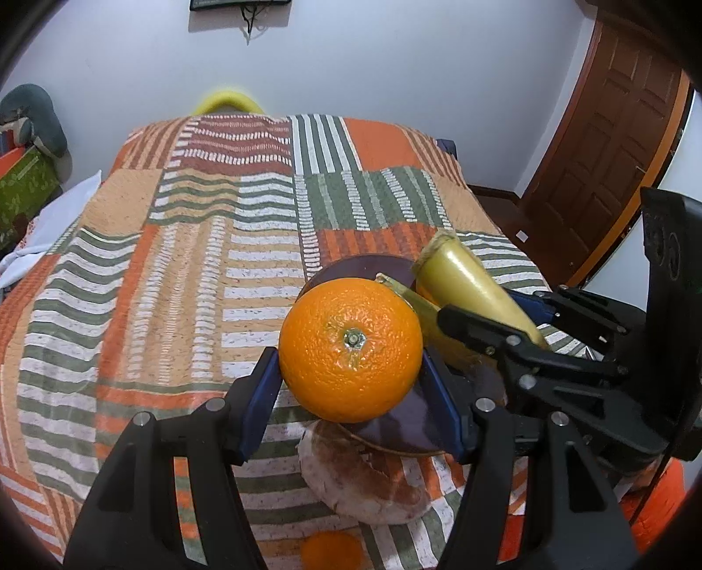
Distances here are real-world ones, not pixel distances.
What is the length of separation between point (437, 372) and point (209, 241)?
24.4cm

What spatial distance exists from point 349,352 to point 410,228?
255mm

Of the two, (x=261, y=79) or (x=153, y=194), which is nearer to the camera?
(x=153, y=194)

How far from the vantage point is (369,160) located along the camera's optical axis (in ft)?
1.324

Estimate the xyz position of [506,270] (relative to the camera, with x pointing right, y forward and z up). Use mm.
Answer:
(205, 319, 16)

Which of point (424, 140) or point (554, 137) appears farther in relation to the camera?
point (554, 137)

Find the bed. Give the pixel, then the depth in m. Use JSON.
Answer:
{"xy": [175, 262], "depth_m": 0.222}

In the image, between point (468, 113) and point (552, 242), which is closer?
point (468, 113)

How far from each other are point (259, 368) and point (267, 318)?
122mm

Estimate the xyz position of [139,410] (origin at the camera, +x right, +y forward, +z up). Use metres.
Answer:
(-0.151, 0.131, -0.091)

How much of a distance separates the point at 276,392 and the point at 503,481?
8.5 cm

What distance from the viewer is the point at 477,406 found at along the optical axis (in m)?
0.071

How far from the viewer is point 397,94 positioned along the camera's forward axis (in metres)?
1.059

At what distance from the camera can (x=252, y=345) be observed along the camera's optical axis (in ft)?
0.627

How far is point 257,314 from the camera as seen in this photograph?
8.31 inches

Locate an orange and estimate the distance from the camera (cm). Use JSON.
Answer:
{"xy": [351, 355], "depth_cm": 9.3}

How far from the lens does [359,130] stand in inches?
17.63

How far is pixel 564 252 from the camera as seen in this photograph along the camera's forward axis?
1488 mm

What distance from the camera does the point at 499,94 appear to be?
1125 mm
